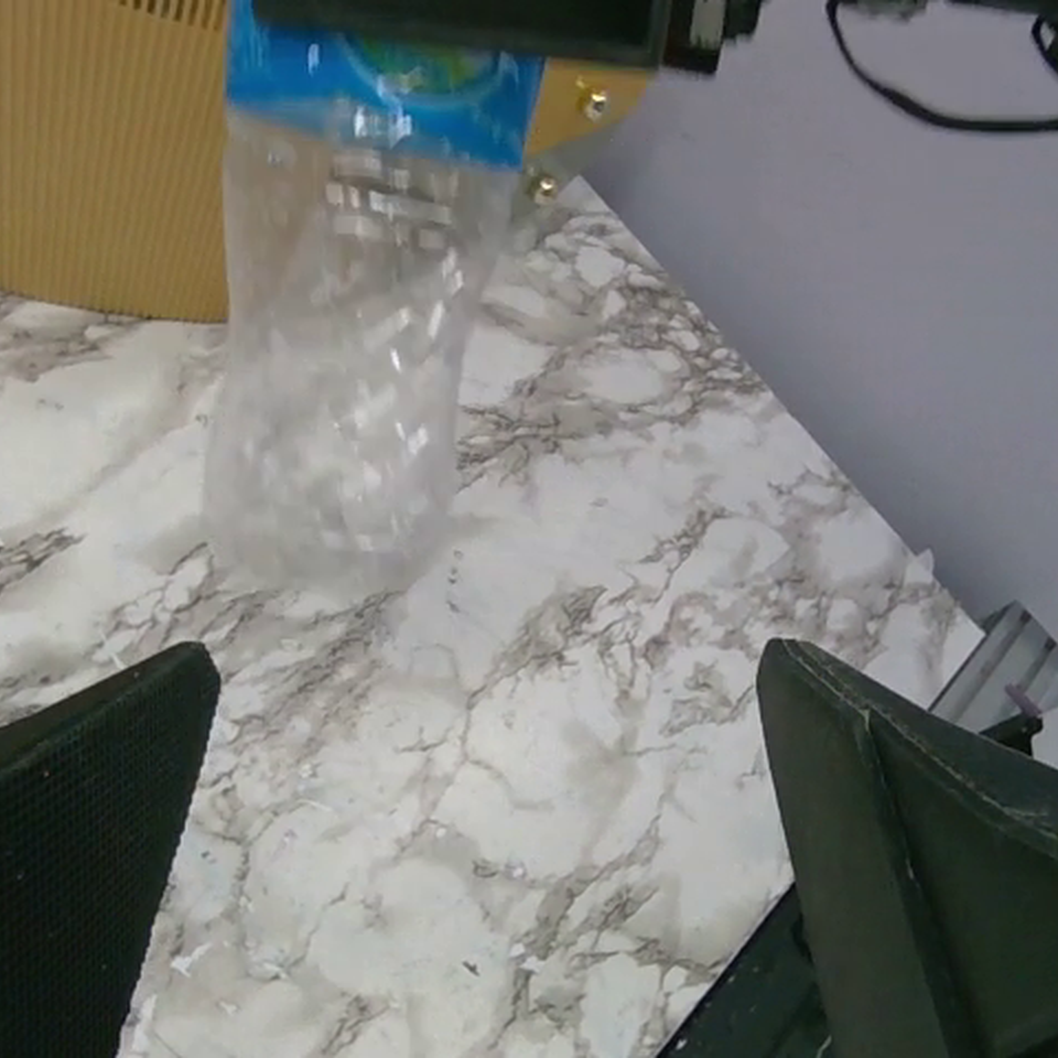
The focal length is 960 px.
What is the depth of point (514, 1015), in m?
0.45
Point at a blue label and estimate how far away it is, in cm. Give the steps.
Position in the image: (448, 98)
Opposite edges: (231, 58), (529, 117)
Span in the image = sqrt((529 - 231)**2 + (117 - 58)**2) = 304 px
Real span ~ 6.5 cm
Distance = focal length * real span / span in the image = 960 * 6.5 / 304 = 20.5 cm
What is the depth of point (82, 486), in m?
0.49
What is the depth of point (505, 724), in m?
0.53
